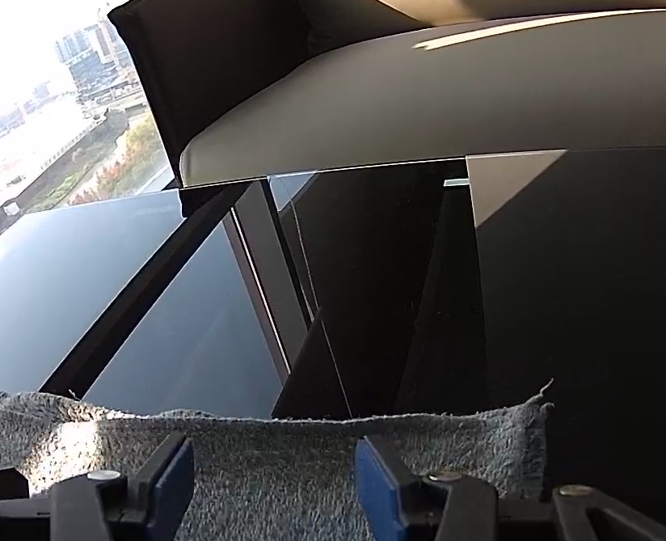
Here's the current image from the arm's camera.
[request] what's the gap in depth from the spot at (352,258) to the spot at (65,173)
Give it in centimeters. Return JSON.
[reply] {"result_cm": 125.2}
[request] In the actual world, the spot at (579,243) is how far from the spot at (213,103) in centimeters? Return JSON.
[reply] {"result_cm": 66.9}
[request] Is the spot at (579,243) or the spot at (213,103) the nearer one? Return JSON.
[reply] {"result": "spot at (579,243)"}
[request] How far away from the viewer does the spot at (34,348) sit in centimeters? Return JSON.
[reply] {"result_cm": 31.5}
